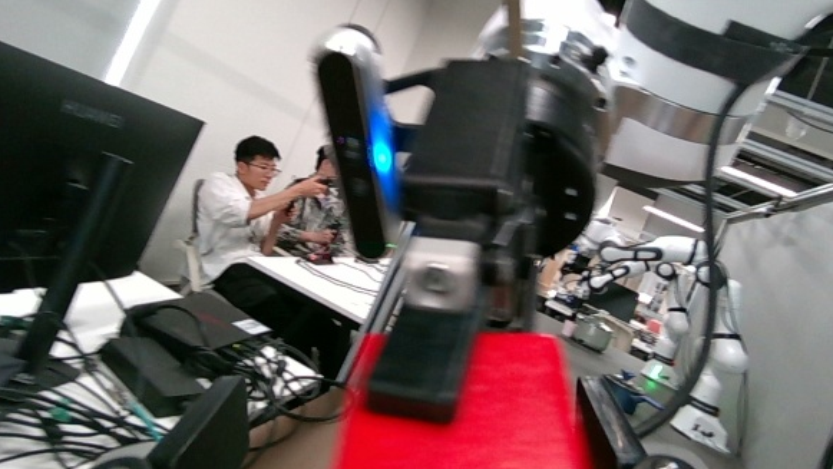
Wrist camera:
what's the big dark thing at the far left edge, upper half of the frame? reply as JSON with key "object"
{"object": "computer monitor"}
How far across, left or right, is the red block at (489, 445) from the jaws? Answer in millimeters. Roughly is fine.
right by 19 mm
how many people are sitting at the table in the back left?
There are two people sitting there.
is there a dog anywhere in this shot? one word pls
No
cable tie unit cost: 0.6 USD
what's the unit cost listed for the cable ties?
The cable ties are listed at 0.6 USD each.
